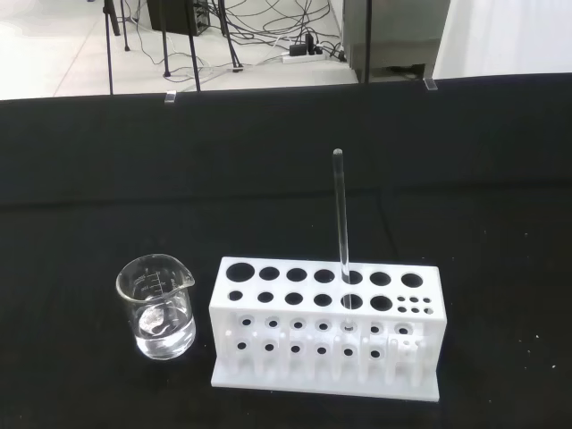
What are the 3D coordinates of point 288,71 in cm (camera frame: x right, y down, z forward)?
(-0.3, -70.8, 269.4)

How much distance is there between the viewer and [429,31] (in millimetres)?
2264

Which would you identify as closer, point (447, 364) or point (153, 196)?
point (447, 364)

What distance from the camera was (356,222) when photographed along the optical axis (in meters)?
0.753

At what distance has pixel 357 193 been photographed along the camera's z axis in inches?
31.52

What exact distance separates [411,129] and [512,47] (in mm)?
833

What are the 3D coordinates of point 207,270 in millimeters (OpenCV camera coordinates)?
(-102, 70, 689)

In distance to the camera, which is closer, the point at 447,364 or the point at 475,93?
the point at 447,364

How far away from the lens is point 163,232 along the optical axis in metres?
0.745

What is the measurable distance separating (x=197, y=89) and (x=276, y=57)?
0.539 m

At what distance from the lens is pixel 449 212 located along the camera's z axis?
765 mm

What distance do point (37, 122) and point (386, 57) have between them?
1.715m

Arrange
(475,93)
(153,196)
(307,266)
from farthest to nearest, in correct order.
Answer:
(475,93) > (153,196) > (307,266)

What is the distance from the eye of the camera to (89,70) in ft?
8.908

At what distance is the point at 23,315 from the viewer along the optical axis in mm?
641

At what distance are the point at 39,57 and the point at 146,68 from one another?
0.589 metres

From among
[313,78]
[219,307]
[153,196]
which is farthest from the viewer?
[313,78]

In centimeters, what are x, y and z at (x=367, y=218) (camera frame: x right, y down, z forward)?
(11.0, 0.4, 75.7)

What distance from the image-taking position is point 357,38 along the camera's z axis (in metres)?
2.380

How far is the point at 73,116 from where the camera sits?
38.87 inches

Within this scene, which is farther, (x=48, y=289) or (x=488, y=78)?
(x=488, y=78)

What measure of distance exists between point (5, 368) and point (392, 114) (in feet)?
2.316

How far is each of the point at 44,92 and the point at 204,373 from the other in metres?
2.346
